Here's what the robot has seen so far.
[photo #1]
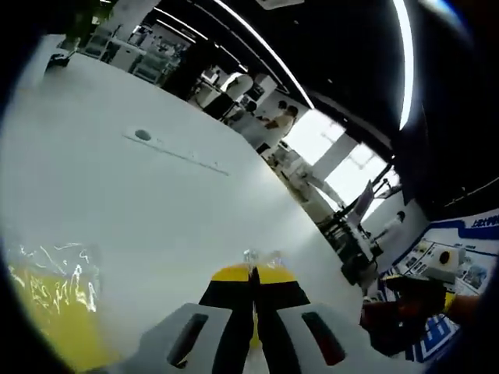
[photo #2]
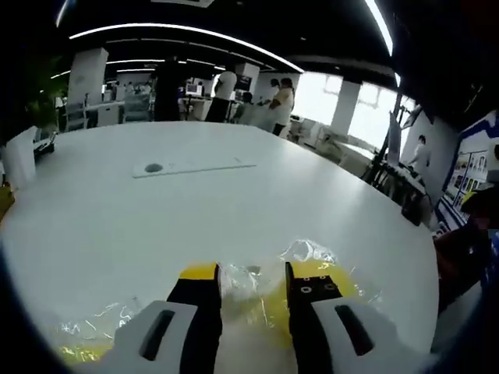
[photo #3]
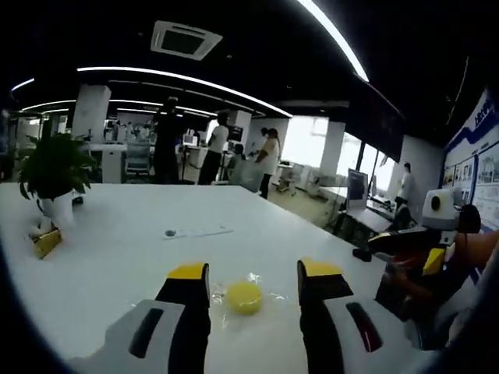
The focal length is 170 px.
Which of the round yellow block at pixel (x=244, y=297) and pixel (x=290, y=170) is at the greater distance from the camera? pixel (x=290, y=170)
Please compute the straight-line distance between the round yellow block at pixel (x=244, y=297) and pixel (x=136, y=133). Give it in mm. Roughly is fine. 6010
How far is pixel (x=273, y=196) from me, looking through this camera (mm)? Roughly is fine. 4365
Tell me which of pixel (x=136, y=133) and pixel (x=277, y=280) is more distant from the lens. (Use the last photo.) pixel (x=136, y=133)
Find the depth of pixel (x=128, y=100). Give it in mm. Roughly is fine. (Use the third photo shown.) 3978
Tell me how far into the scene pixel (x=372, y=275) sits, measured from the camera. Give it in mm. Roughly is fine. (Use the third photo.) 438
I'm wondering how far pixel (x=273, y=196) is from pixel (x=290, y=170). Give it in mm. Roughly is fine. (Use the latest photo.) 1078
